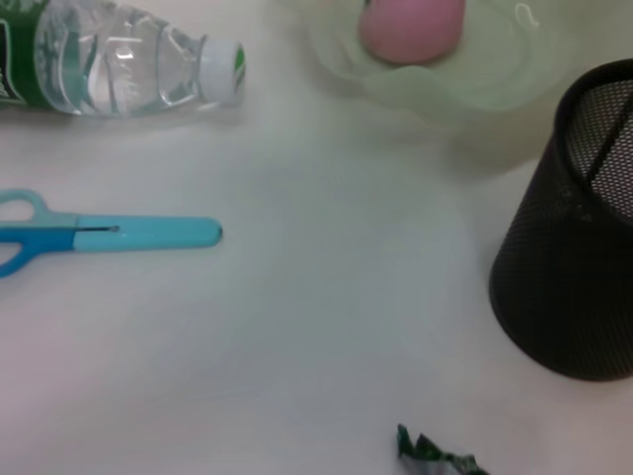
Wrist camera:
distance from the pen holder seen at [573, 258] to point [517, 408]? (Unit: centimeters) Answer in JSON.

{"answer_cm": 7.9}

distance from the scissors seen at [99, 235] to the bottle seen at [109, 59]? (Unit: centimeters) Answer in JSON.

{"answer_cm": 9.1}

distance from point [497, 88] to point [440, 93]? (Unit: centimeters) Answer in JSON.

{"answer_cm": 8.4}

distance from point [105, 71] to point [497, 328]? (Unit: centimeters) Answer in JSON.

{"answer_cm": 23.2}

